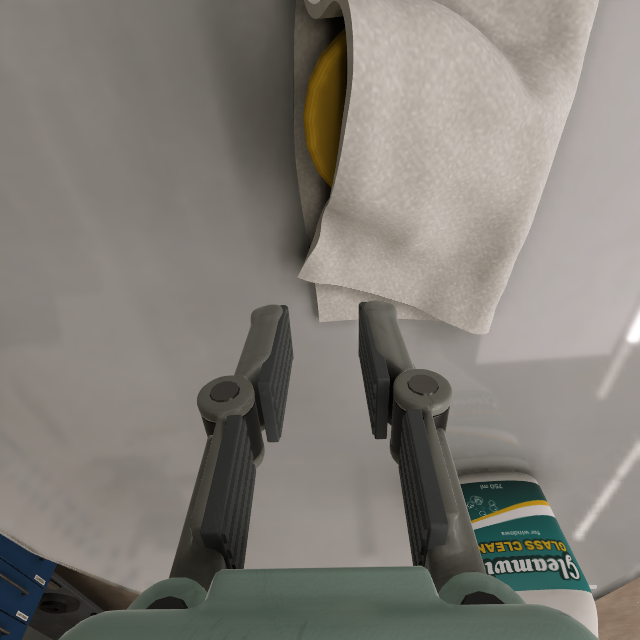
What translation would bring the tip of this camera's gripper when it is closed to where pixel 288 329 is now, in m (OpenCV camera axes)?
(-0.013, -0.008, 0.006)

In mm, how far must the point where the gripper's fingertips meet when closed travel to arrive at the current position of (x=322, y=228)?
87

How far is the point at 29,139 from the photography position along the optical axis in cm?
18.8

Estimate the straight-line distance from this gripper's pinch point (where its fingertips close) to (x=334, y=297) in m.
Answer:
0.109

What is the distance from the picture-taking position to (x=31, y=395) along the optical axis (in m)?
0.298

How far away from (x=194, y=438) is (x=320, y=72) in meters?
0.292

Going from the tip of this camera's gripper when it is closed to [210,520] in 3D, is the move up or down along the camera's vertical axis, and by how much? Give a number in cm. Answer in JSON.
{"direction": "down", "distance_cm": 2.6}

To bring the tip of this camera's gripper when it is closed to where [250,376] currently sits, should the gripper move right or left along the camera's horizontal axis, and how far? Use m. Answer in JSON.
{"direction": "left", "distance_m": 0.021}

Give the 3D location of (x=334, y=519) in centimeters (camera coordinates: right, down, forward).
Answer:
(1.6, 21.9, 42.5)

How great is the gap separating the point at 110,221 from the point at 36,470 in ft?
0.928

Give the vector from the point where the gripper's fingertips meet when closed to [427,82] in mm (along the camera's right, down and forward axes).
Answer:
(36, -96, 1)

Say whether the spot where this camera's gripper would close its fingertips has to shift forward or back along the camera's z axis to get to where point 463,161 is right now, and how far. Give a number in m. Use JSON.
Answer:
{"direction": "forward", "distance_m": 0.025}

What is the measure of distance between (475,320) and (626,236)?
98 millimetres

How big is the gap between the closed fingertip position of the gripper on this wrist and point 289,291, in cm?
11.4

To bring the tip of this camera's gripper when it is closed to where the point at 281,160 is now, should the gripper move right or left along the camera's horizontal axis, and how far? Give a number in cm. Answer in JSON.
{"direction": "left", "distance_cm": 2.1}

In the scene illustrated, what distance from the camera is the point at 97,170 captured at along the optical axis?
198mm

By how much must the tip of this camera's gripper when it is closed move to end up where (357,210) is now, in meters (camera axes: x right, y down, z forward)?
(0.015, -0.061, 0.038)

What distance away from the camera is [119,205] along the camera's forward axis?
20.9 cm

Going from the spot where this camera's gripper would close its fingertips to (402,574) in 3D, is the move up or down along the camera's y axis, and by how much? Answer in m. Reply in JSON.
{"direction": "down", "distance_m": 0.025}

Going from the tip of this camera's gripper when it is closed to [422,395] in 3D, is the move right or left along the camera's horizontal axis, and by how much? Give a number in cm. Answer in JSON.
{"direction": "right", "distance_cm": 2.4}
